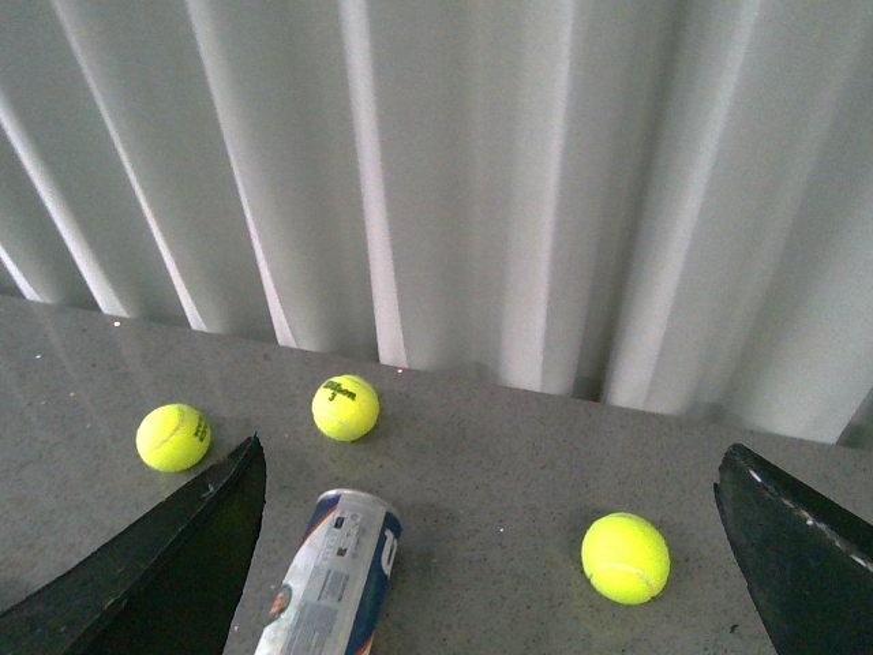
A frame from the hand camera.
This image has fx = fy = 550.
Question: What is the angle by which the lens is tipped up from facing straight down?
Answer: 52°

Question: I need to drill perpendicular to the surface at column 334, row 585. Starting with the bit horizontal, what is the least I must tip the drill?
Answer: 77°

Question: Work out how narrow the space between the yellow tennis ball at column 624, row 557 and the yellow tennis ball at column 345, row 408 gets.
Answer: 23 cm

